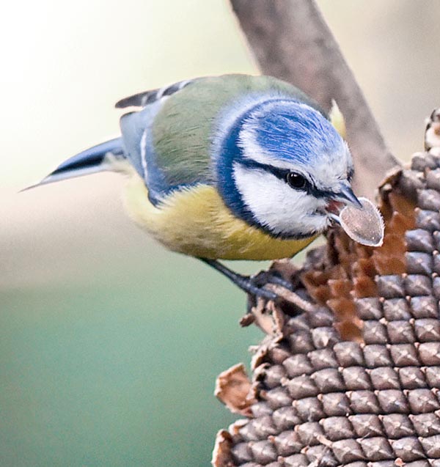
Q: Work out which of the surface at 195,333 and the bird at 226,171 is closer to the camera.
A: bird at 226,171
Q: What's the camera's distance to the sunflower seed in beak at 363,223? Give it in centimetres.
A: 18.7
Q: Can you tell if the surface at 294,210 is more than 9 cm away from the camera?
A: Yes
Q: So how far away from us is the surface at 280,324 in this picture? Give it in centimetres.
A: 19.2
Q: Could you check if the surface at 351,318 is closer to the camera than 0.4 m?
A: Yes
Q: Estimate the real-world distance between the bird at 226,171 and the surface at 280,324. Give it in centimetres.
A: 4.5
